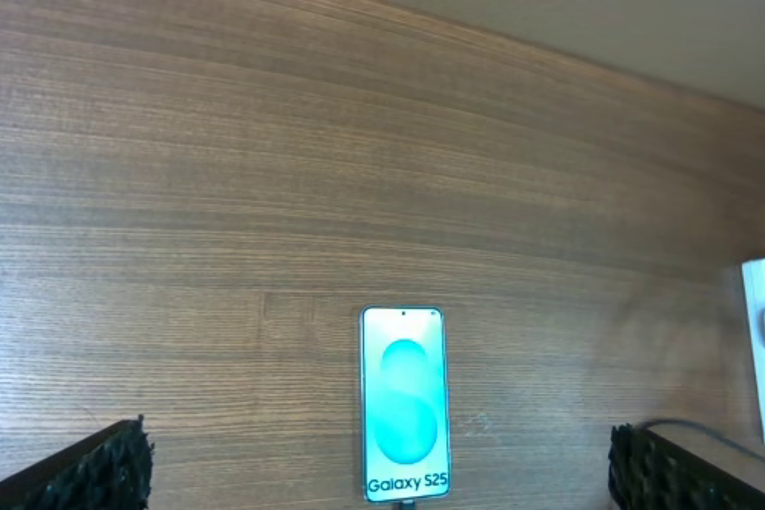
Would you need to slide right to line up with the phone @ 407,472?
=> yes
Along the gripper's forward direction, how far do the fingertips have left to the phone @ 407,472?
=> 0.198 meters
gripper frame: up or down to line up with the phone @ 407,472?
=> down
